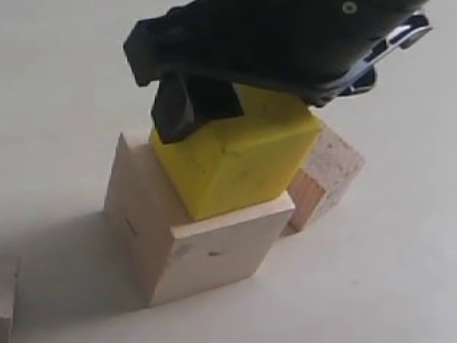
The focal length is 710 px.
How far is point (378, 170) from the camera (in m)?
0.56
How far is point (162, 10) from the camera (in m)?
0.60
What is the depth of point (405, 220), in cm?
53.4
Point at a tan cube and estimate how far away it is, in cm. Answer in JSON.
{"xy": [181, 256], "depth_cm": 40.0}
